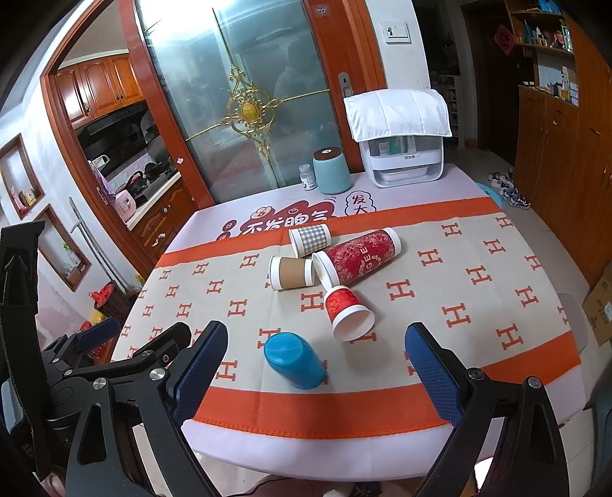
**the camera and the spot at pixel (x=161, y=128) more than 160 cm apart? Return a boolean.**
false

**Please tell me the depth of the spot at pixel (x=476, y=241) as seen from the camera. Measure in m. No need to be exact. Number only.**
0.48

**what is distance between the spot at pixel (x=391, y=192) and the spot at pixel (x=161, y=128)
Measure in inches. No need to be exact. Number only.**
38

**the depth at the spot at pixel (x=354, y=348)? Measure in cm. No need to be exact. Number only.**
39

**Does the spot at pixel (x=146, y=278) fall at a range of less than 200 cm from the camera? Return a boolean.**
true

